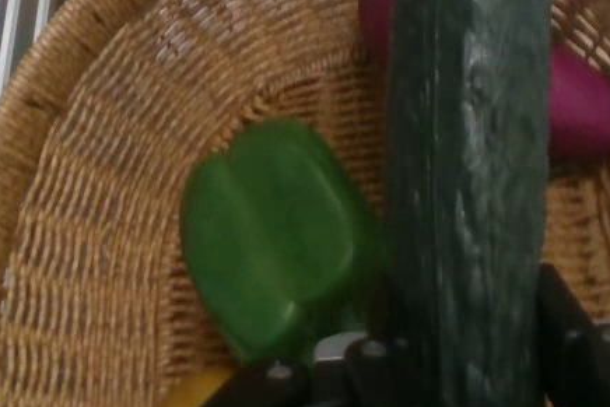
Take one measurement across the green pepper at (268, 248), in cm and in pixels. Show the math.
Real span ≈ 6.0 cm
Opposite edges: (199, 292), (359, 192)
Span in pixels = √((359 - 199)² + (292 - 192)²) = 189 px
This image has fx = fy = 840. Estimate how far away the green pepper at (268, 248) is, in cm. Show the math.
Depth = focal length × real span / span in pixels = 840 × 6.0 / 189 = 26.7 cm
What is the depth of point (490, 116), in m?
0.159
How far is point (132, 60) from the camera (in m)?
0.347
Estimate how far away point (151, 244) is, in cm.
34.3
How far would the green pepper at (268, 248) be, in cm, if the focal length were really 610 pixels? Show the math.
Depth = focal length × real span / span in pixels = 610 × 6.0 / 189 = 19.4 cm
